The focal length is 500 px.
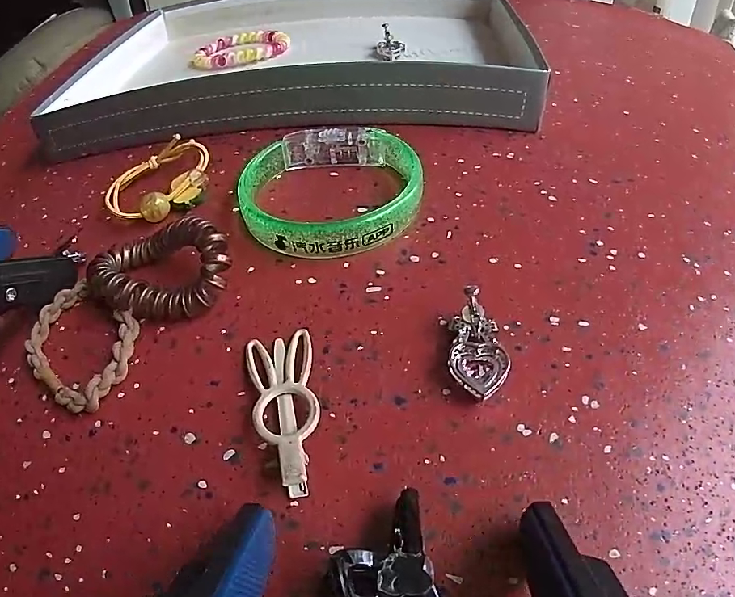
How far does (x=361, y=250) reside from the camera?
0.18 metres

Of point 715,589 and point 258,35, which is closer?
point 715,589

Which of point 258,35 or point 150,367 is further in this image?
point 258,35

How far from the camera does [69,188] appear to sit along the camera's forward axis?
24.0 centimetres

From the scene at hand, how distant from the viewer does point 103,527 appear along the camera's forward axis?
0.12 metres

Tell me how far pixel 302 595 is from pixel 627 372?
120 millimetres

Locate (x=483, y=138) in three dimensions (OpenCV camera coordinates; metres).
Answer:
(0.056, -0.082, 0.236)

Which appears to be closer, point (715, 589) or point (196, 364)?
point (715, 589)

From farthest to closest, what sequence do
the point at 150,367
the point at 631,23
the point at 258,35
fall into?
the point at 631,23 > the point at 258,35 > the point at 150,367

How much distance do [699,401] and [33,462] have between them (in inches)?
8.84

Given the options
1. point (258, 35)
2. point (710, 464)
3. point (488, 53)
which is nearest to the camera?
point (710, 464)

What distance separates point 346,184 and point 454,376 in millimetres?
108

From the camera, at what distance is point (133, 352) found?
15.9cm

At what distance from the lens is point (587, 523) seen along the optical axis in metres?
0.11

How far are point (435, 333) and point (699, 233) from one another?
14.0 centimetres

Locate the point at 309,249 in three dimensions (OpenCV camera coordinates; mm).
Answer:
(-21, -18, 178)

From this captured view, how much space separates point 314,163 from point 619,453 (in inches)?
6.78

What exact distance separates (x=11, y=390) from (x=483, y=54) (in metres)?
0.33

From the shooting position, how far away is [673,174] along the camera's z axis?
8.72 inches

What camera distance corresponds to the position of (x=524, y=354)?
15.1cm

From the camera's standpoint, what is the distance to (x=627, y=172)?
21.9 cm

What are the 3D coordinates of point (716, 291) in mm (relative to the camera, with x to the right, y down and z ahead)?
(141, -9, 167)

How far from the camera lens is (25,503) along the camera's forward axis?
0.405 ft
